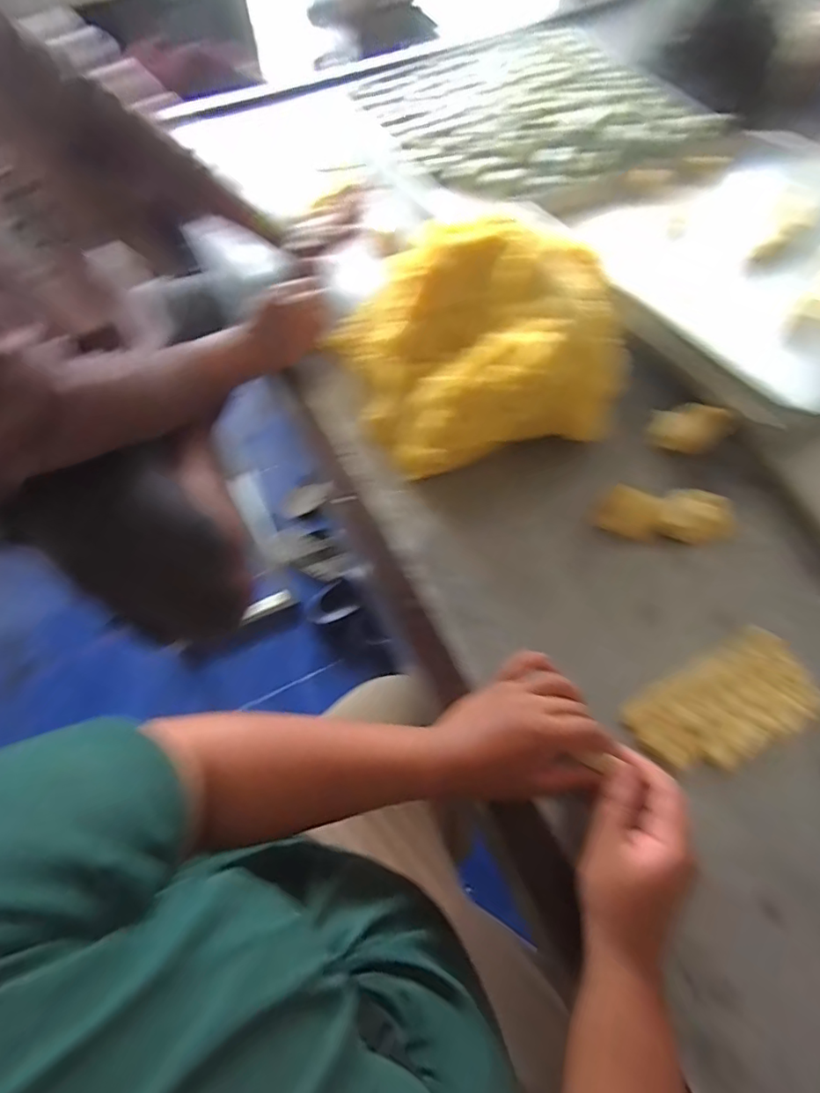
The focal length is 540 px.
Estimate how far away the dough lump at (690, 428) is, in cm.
60.9
